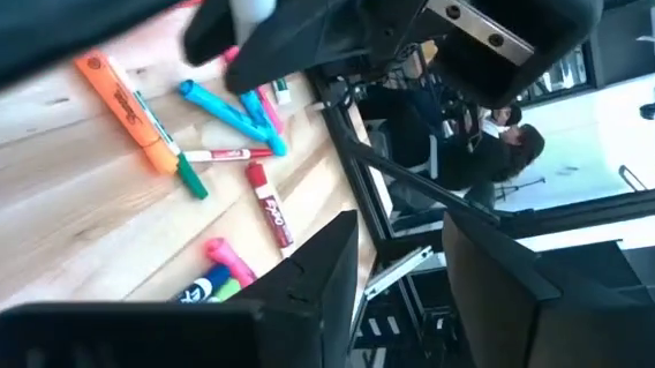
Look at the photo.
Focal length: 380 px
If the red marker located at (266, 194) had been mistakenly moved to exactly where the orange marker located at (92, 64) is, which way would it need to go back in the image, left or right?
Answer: right
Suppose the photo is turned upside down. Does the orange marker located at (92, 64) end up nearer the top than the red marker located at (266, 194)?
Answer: no
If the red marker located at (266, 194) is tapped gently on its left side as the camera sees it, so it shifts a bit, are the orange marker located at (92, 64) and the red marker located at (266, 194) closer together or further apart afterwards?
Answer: further apart
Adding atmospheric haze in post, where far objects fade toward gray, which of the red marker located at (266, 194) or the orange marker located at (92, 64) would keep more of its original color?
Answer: the orange marker
